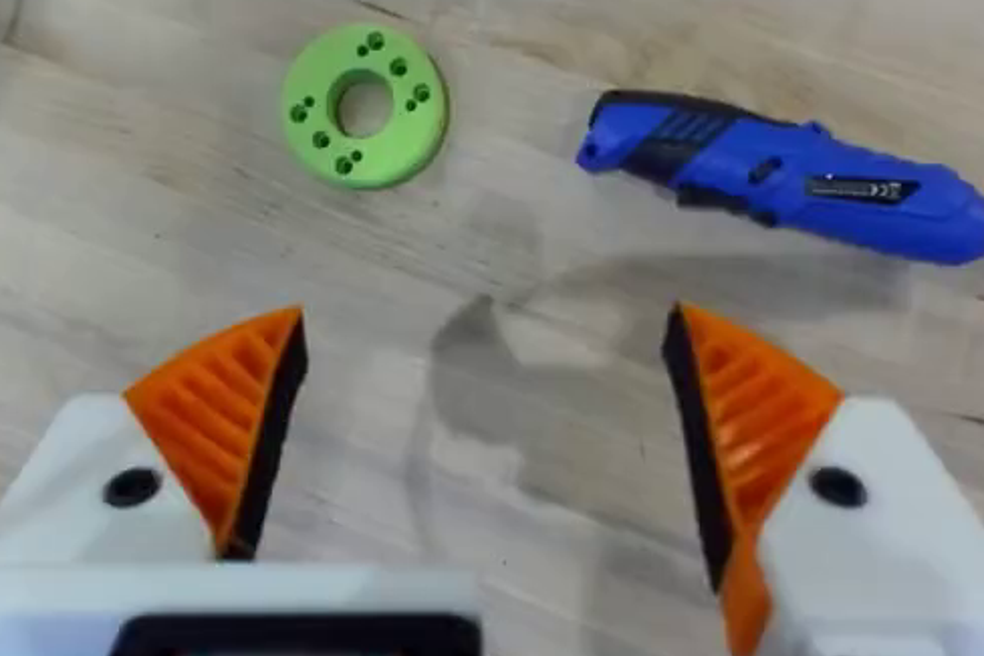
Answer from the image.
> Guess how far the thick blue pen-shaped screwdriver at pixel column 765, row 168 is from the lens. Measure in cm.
approx. 34.9 cm
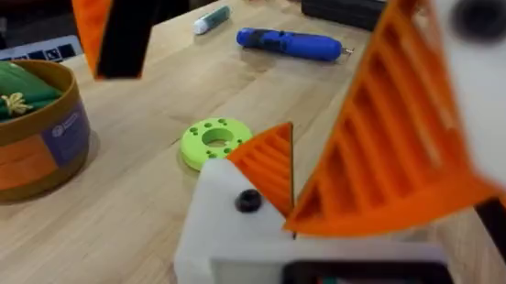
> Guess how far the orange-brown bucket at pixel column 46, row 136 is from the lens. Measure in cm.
approx. 31.9 cm
